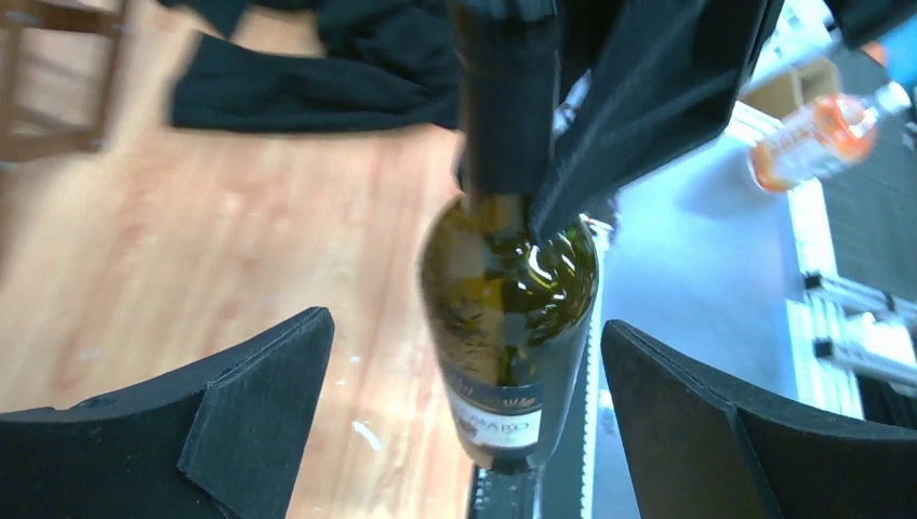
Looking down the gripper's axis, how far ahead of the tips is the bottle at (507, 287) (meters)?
approx. 0.016 m
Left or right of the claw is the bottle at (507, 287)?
right
